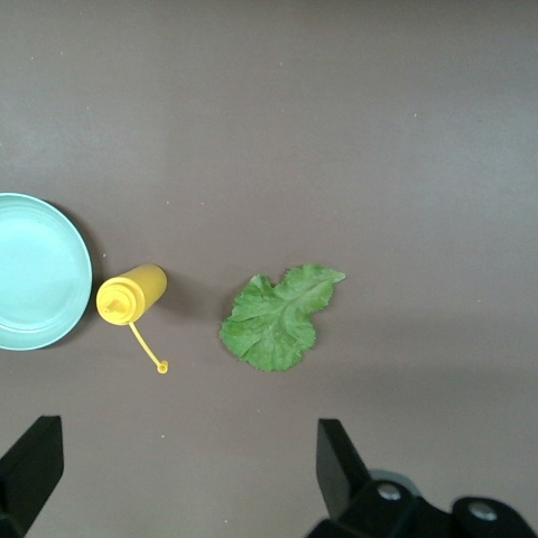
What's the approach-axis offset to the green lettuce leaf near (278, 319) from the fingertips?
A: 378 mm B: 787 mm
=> A
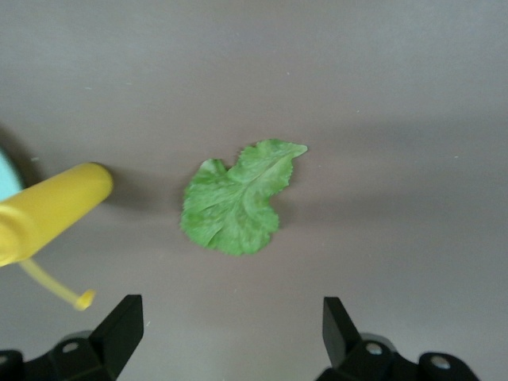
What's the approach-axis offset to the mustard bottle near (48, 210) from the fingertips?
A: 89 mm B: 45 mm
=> A
